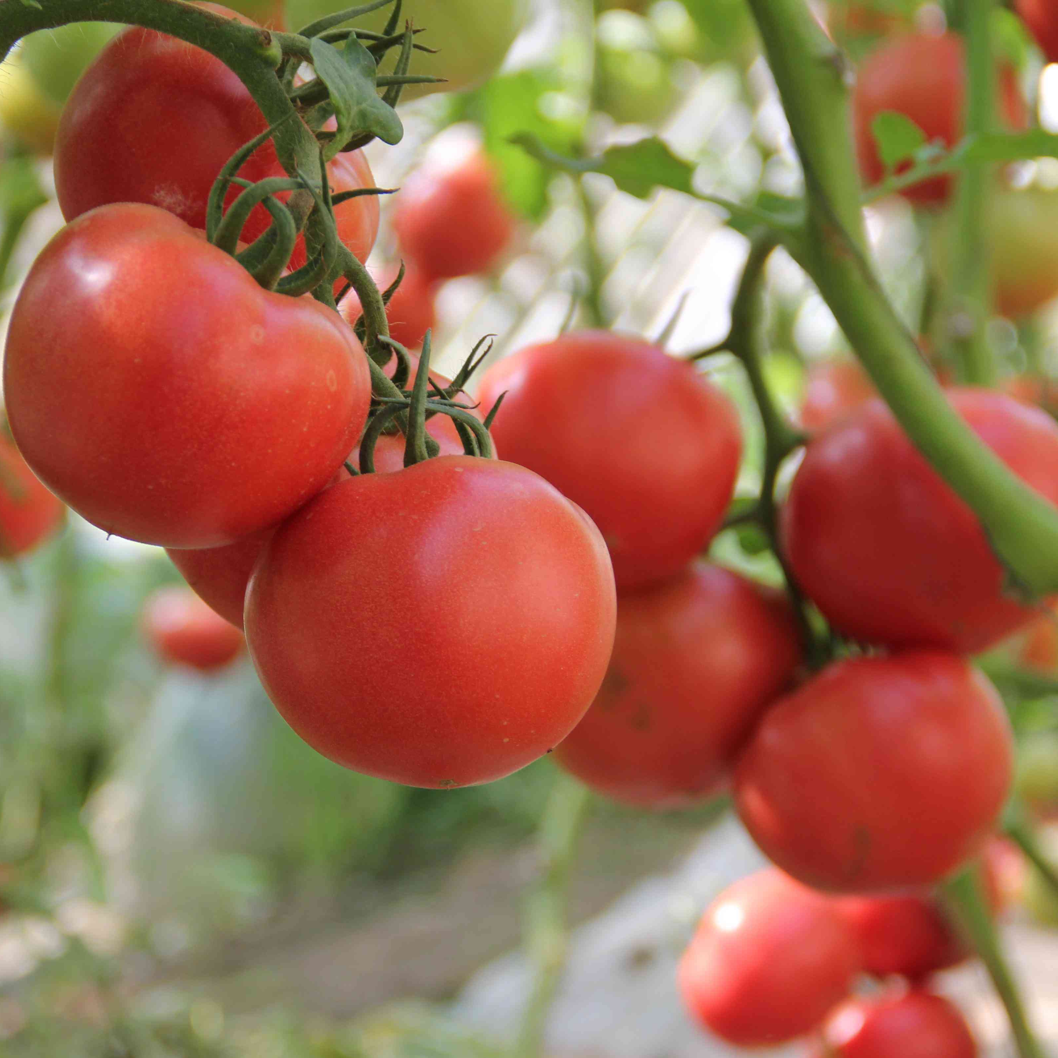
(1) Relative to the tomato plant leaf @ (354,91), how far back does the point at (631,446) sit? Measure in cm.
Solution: 20.7 centimeters
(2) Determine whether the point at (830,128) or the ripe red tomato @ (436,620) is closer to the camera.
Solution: the ripe red tomato @ (436,620)
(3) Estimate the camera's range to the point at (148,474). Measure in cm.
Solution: 36.3 centimeters
